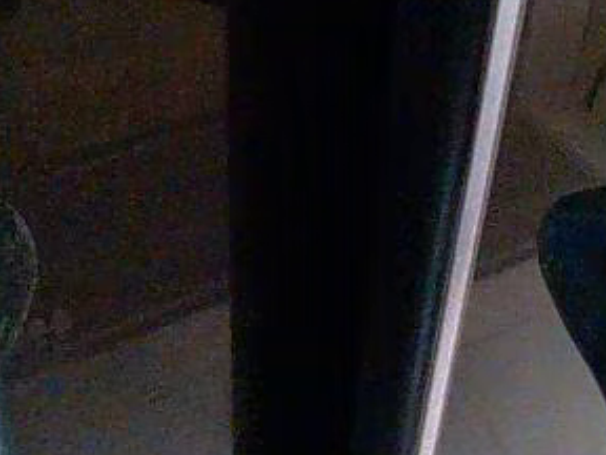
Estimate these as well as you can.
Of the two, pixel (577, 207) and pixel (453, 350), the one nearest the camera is pixel (577, 207).
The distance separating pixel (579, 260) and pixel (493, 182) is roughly 0.03 m.
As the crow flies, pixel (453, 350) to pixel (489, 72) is 0.05 m.
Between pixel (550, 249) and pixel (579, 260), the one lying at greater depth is pixel (550, 249).
